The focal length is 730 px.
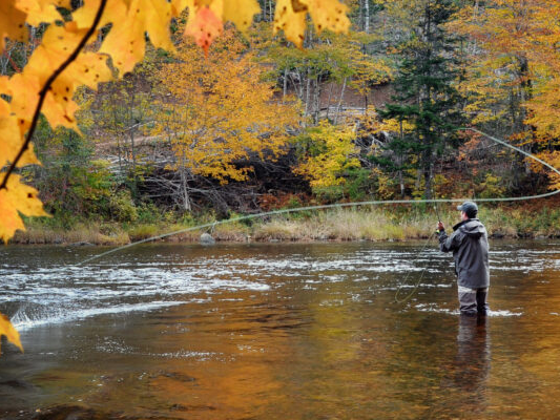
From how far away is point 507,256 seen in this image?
64.2 ft

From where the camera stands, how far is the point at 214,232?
93.3 ft

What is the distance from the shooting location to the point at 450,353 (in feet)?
25.1

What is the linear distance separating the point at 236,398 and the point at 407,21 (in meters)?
38.8

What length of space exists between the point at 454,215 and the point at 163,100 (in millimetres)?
15701

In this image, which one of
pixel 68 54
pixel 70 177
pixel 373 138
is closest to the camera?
pixel 68 54

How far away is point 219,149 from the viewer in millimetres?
33635

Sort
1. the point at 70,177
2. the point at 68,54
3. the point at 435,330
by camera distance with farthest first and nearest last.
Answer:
the point at 70,177 → the point at 435,330 → the point at 68,54

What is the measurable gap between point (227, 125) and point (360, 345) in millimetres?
25298

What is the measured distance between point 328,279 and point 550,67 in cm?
1897

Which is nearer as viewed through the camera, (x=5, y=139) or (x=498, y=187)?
(x=5, y=139)

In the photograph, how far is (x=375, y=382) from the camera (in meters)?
6.50

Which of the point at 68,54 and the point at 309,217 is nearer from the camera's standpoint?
the point at 68,54

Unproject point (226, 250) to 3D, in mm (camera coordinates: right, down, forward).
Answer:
(-1710, 1294, 23382)

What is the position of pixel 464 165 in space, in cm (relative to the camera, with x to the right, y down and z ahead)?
(928, -224, 3623)

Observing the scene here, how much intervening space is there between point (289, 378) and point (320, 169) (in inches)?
1110

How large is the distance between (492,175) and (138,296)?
24868 millimetres

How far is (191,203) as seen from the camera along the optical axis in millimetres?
34564

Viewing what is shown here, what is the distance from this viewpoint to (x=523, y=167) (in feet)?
112

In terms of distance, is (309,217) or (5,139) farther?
(309,217)

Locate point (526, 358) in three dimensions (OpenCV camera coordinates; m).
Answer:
(2.51, 1.51, 7.30)

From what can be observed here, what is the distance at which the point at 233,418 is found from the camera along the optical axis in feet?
18.1

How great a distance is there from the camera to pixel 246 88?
32.3 meters
